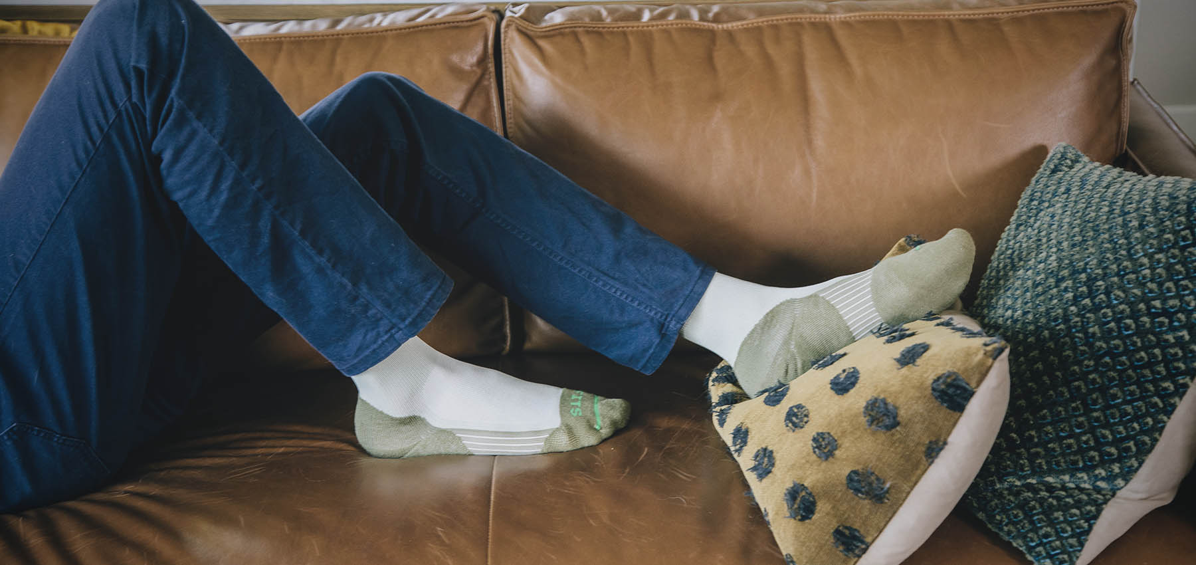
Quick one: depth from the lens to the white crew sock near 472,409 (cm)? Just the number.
83.3
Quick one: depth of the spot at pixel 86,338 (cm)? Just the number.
72.6
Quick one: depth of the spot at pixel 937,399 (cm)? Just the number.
62.5
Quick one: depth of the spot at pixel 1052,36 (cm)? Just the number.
96.1
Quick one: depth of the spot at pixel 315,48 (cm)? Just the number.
101.0
